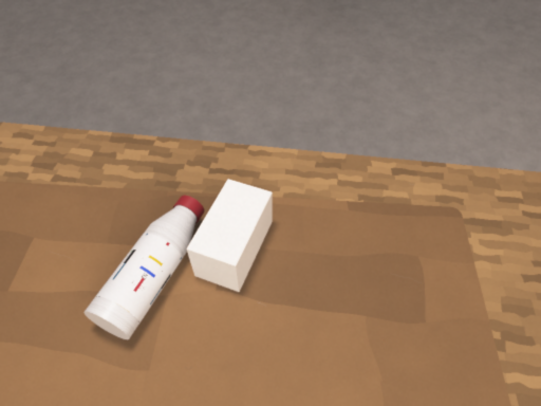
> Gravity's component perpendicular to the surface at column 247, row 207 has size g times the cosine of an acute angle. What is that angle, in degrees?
0
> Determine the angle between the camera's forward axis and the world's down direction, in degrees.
38
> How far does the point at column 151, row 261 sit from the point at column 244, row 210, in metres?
0.097
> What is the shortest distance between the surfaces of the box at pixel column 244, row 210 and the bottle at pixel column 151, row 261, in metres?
0.013
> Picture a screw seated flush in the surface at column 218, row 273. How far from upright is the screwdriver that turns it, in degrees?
90
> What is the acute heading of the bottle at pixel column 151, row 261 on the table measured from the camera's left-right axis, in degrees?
66
